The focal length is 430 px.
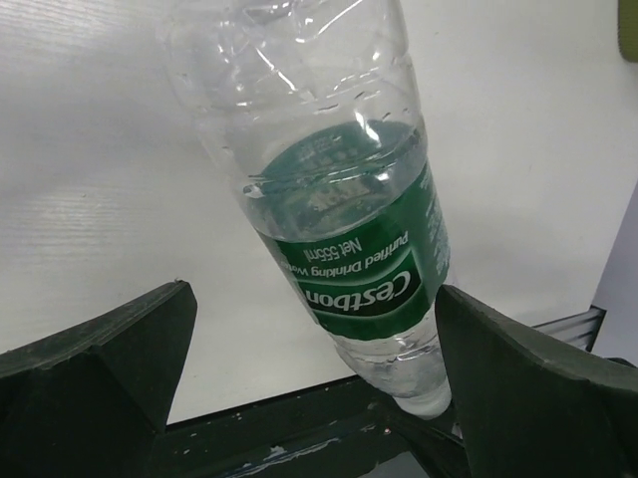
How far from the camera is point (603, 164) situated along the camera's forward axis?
0.552 meters

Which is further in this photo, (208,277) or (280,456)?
(280,456)

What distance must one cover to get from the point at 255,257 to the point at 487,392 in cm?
22.3

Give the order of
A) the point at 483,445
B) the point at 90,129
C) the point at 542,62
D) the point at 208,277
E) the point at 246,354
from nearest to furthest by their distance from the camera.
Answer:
the point at 483,445 → the point at 90,129 → the point at 208,277 → the point at 246,354 → the point at 542,62

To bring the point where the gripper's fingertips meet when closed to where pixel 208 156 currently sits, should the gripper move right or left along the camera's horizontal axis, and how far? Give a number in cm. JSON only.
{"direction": "left", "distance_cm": 6.4}

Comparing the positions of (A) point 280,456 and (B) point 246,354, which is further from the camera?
(A) point 280,456

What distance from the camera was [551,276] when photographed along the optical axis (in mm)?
575

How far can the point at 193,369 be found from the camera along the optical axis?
1.004ft

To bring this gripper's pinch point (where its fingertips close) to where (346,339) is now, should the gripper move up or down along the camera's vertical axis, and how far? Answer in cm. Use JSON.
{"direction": "down", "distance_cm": 2.3}

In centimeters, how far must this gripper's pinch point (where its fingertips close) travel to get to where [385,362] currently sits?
6.3

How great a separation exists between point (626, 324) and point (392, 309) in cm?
73.7

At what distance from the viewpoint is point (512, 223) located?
47.5cm

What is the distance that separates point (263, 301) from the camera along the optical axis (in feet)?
1.053

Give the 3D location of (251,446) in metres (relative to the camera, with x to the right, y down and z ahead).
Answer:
(-0.057, 0.175, 0.362)

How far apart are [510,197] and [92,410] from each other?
0.453m

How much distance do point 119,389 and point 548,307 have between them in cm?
62.9

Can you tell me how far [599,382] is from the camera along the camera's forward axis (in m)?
0.066

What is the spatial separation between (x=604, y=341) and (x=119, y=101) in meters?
0.824

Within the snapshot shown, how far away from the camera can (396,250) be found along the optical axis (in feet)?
0.498

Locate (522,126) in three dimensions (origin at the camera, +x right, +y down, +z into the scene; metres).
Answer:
(0.204, -0.112, 0.427)

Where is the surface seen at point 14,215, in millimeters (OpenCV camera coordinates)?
(-152, -12, 217)

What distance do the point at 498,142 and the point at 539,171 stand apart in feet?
0.302

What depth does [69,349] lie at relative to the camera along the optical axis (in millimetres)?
87

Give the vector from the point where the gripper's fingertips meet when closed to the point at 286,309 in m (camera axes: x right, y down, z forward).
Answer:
(-0.023, 0.036, 0.186)

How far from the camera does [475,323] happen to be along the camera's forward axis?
0.351 feet

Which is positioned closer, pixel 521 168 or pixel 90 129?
pixel 90 129

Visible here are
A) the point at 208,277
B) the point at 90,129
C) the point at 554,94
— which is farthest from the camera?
the point at 554,94
